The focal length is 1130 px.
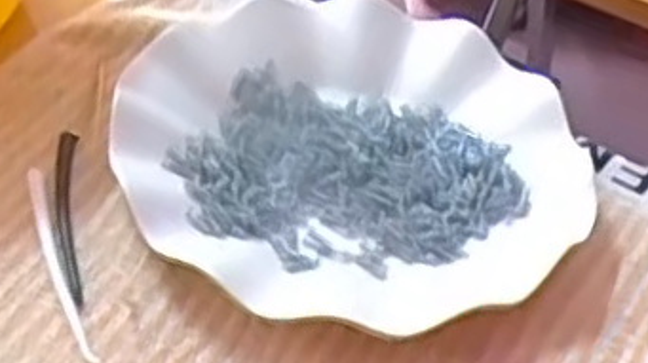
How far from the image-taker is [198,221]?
420 mm

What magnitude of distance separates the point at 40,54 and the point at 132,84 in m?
0.063

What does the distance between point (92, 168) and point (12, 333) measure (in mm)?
82

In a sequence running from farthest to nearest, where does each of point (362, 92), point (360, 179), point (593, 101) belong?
1. point (593, 101)
2. point (362, 92)
3. point (360, 179)

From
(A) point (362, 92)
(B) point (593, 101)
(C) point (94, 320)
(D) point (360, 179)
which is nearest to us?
(C) point (94, 320)

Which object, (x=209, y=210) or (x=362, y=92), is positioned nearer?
(x=209, y=210)

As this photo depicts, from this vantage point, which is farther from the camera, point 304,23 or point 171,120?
point 304,23

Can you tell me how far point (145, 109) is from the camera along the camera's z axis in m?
0.449

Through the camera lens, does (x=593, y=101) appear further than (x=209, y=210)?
Yes

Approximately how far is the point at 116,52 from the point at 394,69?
12.3 centimetres

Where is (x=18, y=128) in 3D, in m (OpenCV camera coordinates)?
(-0.124, -0.022, 0.458)

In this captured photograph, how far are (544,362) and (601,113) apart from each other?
2.995ft

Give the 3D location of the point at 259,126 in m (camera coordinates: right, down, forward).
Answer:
(-0.027, -0.023, 0.465)

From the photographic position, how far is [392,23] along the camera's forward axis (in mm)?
508

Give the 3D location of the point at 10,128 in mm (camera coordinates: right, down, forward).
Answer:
(-127, -22, 457)

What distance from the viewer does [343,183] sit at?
44.8cm

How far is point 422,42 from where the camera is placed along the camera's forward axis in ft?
1.664

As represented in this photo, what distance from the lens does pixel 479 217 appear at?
1.432 feet

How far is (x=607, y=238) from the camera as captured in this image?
457 mm

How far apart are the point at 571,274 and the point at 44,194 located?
0.205m

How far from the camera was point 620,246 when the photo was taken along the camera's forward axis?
1.495ft

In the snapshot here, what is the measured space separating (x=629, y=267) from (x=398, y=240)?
0.095 meters

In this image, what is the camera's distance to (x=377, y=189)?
448 millimetres
